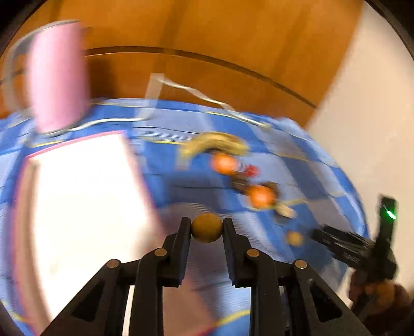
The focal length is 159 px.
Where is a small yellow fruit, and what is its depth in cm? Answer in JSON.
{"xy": [207, 228], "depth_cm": 10.5}
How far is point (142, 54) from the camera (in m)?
0.306
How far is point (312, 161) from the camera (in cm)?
48.5
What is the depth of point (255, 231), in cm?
22.4
